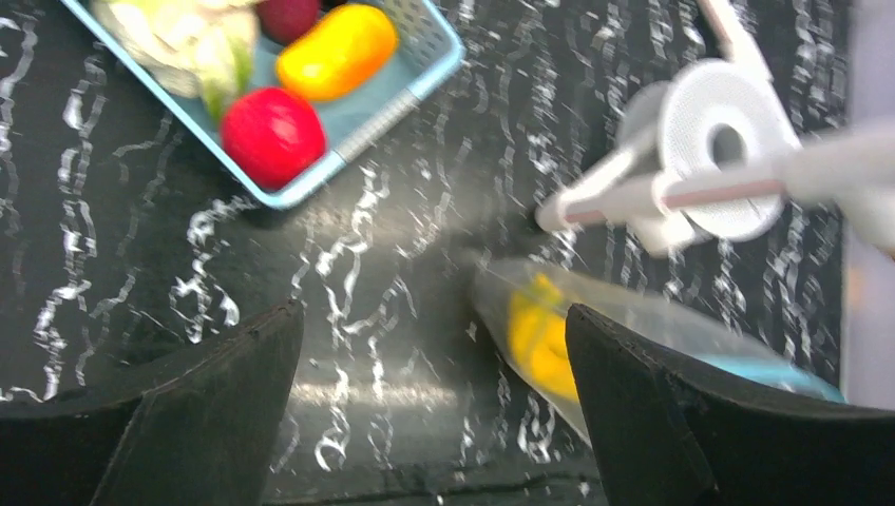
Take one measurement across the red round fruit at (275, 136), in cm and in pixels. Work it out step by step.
Real size ≈ 6.7 cm
Edges: (240, 98), (306, 169)
Apparent size = √((306 − 240)² + (169 − 98)²) = 97 px
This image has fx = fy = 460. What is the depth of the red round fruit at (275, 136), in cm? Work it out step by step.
Depth = focal length × real size / apparent size = 460 × 6.7 / 97 = 31.8 cm
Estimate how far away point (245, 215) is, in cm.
39.2
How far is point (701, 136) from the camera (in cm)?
48.7
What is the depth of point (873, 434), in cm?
4.5
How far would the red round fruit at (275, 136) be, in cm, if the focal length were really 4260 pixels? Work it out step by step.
Depth = focal length × real size / apparent size = 4260 × 6.7 / 97 = 294.2 cm
